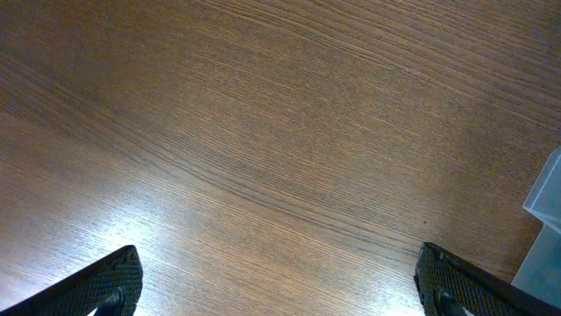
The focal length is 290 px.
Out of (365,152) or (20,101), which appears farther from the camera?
(20,101)

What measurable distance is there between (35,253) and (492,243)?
1.652 ft

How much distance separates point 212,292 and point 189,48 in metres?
0.260

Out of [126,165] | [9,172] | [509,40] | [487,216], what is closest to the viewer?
[509,40]

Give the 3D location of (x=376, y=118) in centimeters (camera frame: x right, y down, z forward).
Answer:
(8.7, -3.7, 26.1)

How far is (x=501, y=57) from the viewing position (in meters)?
0.238

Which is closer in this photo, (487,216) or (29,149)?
(487,216)

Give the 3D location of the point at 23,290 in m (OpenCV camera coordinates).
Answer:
(-0.323, 0.164, 0.353)

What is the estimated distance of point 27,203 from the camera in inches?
12.87

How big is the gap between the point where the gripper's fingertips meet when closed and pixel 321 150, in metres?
0.186

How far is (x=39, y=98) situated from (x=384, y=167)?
36.4 cm

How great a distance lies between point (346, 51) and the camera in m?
0.253

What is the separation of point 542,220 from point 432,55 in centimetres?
18.2

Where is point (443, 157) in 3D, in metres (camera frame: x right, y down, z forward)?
(0.149, -0.001, 0.259)

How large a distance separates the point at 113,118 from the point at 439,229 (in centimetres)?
34.5

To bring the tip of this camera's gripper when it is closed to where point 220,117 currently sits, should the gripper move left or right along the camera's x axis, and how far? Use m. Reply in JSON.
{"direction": "left", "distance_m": 0.059}

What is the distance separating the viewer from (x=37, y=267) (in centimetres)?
34.3

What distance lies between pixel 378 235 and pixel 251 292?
151mm

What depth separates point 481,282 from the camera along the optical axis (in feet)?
0.220

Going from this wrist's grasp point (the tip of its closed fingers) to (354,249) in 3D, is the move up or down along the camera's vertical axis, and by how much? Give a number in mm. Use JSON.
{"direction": "down", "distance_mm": 58}

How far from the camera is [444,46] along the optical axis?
242 mm

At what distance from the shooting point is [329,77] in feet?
0.851

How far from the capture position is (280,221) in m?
0.292

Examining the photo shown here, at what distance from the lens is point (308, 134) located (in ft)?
0.890

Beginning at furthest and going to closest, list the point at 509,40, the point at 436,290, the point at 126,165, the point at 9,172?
the point at 9,172 → the point at 126,165 → the point at 509,40 → the point at 436,290

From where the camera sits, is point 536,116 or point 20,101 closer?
point 536,116

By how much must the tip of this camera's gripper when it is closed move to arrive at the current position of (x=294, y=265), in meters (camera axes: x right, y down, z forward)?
(0.014, 0.078, 0.204)
